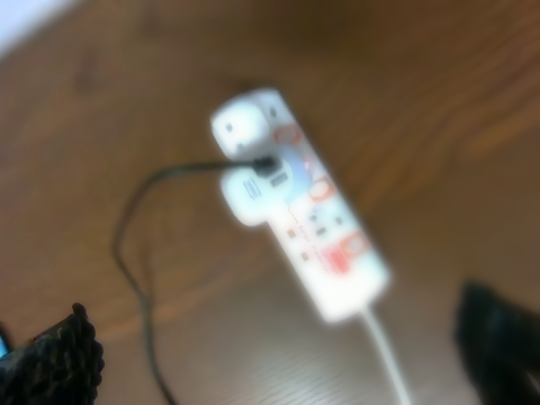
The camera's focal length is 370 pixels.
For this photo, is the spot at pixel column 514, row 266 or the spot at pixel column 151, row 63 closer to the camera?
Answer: the spot at pixel column 514, row 266
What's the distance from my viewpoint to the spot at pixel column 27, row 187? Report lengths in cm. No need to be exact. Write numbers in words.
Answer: thirty-nine centimetres
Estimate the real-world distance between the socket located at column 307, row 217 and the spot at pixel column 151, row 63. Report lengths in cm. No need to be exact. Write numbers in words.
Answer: twenty-three centimetres
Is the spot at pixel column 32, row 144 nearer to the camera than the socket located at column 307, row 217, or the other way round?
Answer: the socket located at column 307, row 217
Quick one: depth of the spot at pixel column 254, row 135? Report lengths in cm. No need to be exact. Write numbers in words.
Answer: thirty-two centimetres
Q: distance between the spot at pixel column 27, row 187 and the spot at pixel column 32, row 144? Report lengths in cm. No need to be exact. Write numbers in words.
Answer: five centimetres
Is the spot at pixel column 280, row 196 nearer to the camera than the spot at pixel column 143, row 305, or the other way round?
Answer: the spot at pixel column 280, row 196
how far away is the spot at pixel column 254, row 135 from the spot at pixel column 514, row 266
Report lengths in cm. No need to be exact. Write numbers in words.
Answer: twenty-five centimetres
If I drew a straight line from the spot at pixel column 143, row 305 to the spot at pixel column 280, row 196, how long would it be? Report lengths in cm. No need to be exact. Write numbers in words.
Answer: nineteen centimetres
